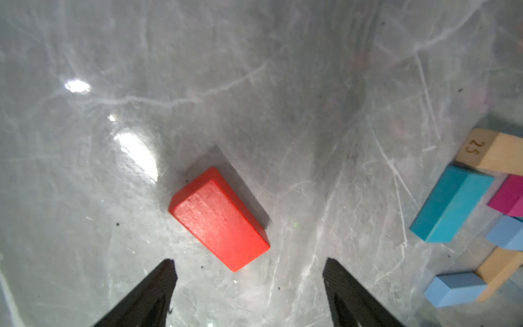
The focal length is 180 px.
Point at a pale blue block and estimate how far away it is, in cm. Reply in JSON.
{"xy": [451, 290], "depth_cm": 19.0}
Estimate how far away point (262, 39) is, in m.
0.087
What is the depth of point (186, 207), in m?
0.094
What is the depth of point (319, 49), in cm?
9.3
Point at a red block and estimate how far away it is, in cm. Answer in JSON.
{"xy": [207, 207], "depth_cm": 9.7}
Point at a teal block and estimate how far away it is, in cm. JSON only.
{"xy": [462, 186], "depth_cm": 13.3}
